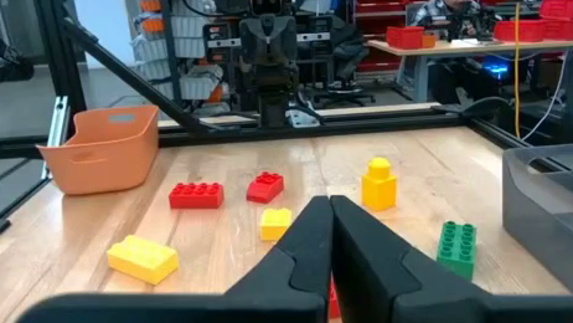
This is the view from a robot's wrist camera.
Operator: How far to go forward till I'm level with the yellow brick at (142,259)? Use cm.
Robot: 22.2 centimeters.
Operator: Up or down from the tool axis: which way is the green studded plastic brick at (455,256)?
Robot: Down.
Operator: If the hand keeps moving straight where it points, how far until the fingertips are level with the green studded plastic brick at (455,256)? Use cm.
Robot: 20.6 centimeters.
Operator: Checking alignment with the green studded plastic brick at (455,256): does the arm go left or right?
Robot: Right.
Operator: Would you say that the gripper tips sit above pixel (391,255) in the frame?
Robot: Yes.
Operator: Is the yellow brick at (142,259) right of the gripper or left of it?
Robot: Left.
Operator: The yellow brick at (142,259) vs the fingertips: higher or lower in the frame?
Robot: Lower.
